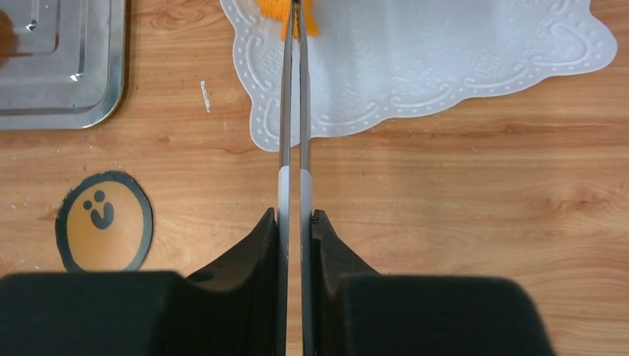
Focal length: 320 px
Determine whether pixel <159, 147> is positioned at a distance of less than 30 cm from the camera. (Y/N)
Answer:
Y
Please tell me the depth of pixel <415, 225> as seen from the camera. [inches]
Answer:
9.1 in
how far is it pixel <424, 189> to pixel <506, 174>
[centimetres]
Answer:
5.9 cm
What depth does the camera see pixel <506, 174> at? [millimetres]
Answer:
228 mm
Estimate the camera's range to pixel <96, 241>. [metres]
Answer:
0.253 m
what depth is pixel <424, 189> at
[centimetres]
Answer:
23.3 cm
